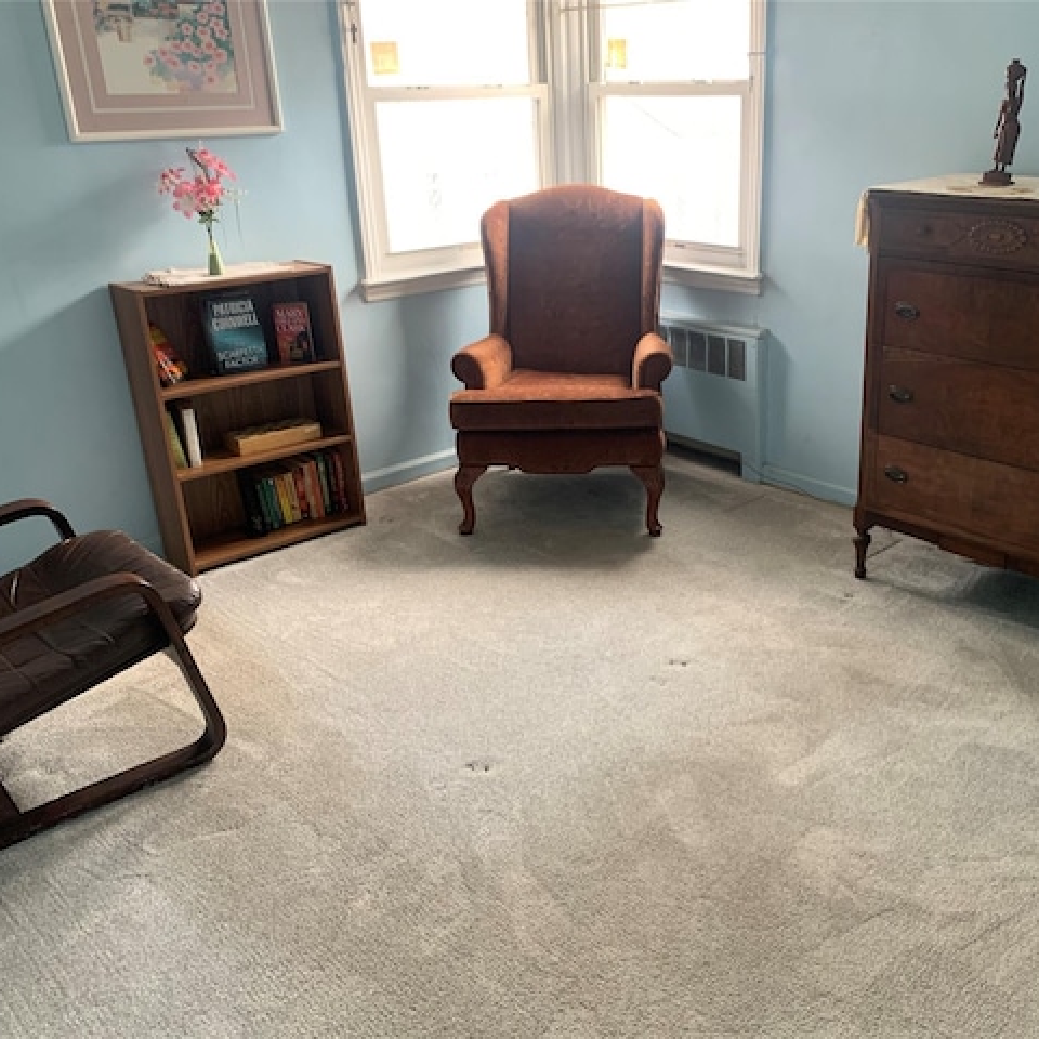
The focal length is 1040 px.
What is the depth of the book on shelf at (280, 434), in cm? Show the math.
Opposite edges: (227, 446), (321, 425)
True size ≈ 32.5 cm
Size in the image = √((321 − 227)² + (446 − 425)²) = 96 px
Distance from the camera = focal length × true size / size in the image = 1040 × 32.5 / 96 = 352.1 cm
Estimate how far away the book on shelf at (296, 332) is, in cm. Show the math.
Opposite edges: (289, 301), (298, 364)
True size ≈ 21.1 cm
Size in the image = √((298 − 289)² + (364 − 301)²) = 64 px
Distance from the camera = focal length × true size / size in the image = 1040 × 21.1 / 64 = 342.9 cm
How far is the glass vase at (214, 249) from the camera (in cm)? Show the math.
Opposite edges: (212, 222), (214, 276)
True size ≈ 16.7 cm
Size in the image = √((214 − 212)² + (276 − 222)²) = 54 px
Distance from the camera = focal length × true size / size in the image = 1040 × 16.7 / 54 = 321.6 cm
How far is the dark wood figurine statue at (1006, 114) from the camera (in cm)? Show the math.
Opposite edges: (1016, 58), (995, 186)
True size ≈ 34.1 cm
Size in the image = √((1016 − 995)² + (186 − 58)²) = 130 px
Distance from the camera = focal length × true size / size in the image = 1040 × 34.1 / 130 = 272.8 cm
